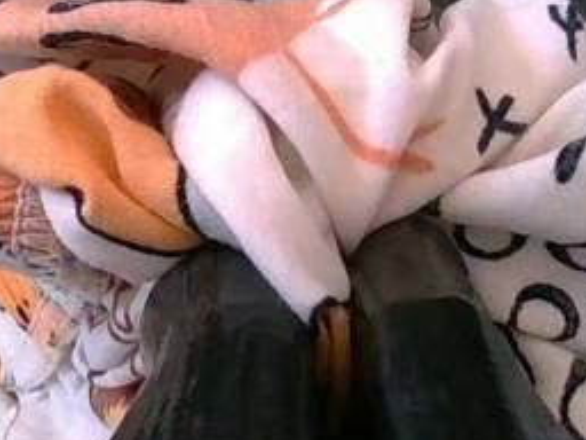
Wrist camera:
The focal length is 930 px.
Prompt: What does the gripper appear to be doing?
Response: It appears to be picking up or handling a piece of fabric.

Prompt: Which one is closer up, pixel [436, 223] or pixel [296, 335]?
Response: pixel [296, 335]

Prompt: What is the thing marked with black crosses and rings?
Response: It is a white cloth with a black printed pattern.

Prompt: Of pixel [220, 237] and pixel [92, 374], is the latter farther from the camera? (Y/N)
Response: Y

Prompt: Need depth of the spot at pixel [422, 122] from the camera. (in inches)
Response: about 3.5 in

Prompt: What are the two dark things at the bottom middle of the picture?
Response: The gripper's fingers

